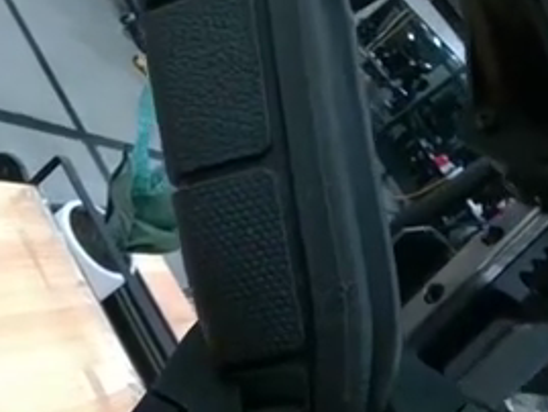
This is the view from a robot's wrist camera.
Of the ribbed black sole at <249, 153> and pixel <37, 400>, which sits deeper in the scene? Use a full sentence. Between pixel <37, 400> and the ribbed black sole at <249, 153>, the one that lies farther from the camera is pixel <37, 400>.
whats closer to the camera pixel <108, 94> or pixel <229, 272>
Use a full sentence. The nearer to the camera, of pixel <108, 94> and pixel <229, 272>, is pixel <229, 272>.
Depth estimate for pixel <355, 357>, please. Use a full sentence. The estimated depth of pixel <355, 357> from the camera is 2.9 in.
